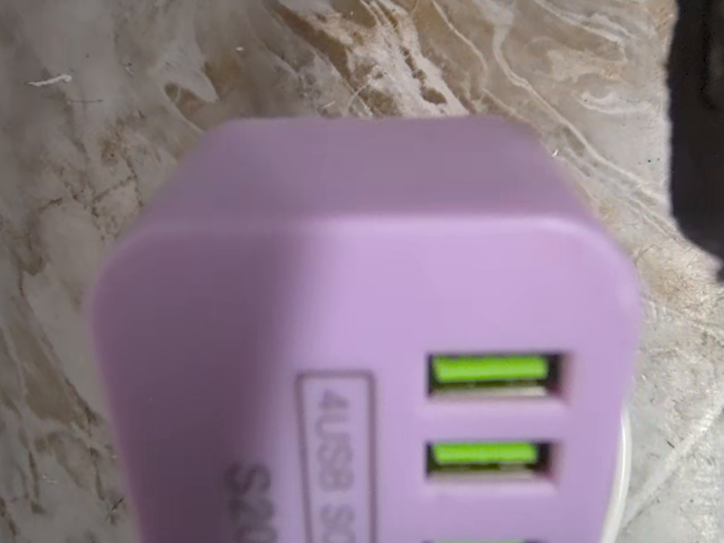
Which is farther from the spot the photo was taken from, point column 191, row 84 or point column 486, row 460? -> point column 191, row 84
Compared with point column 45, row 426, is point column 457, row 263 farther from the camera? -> no
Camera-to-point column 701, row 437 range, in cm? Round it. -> 21 centimetres
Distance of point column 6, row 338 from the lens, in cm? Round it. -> 24 centimetres
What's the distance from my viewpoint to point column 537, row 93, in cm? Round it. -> 21 centimetres
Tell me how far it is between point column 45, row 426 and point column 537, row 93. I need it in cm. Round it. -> 22 centimetres
